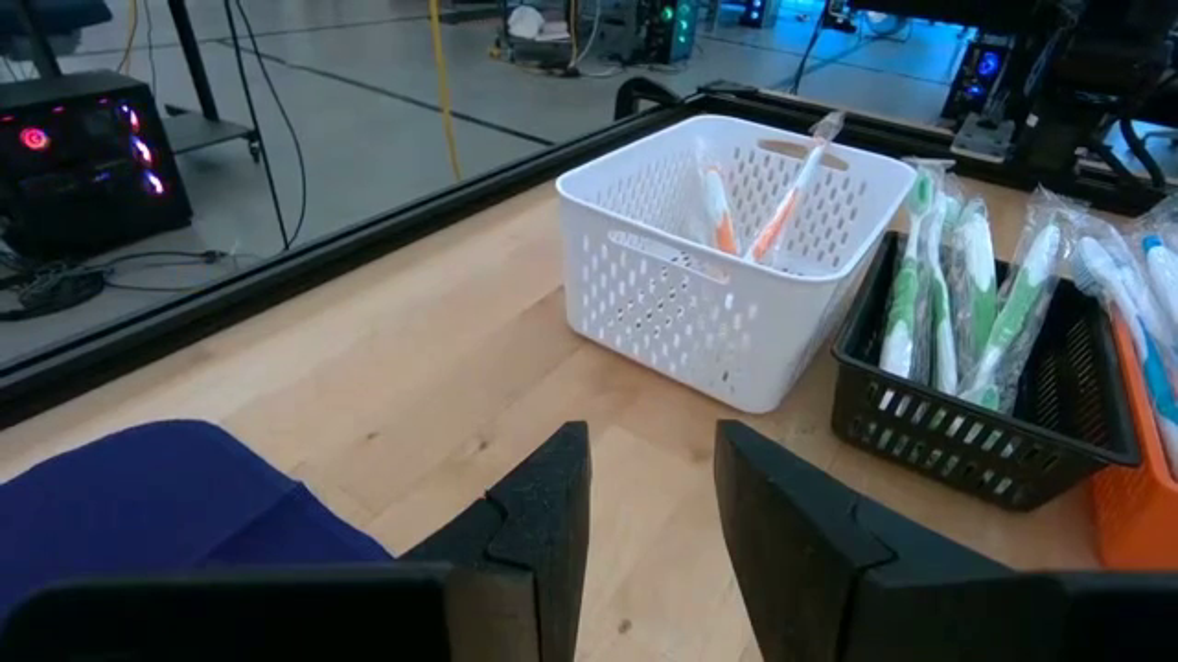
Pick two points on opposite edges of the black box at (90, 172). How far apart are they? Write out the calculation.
Actual size ≈ 56.0 cm
Edges: (77, 74), (101, 251)
Apparent size = √((101 - 77)² + (251 - 74)²) = 179 px
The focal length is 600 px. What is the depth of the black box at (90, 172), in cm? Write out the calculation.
Distance = focal length · actual size / apparent size = 600 · 56.0 / 179 = 187.7 cm
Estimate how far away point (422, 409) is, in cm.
28.4
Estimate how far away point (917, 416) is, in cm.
24.8
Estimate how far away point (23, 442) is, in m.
0.248
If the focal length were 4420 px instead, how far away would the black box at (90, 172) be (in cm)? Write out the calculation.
Distance = focal length · actual size / apparent size = 4420 · 56.0 / 179 = 1382.8 cm
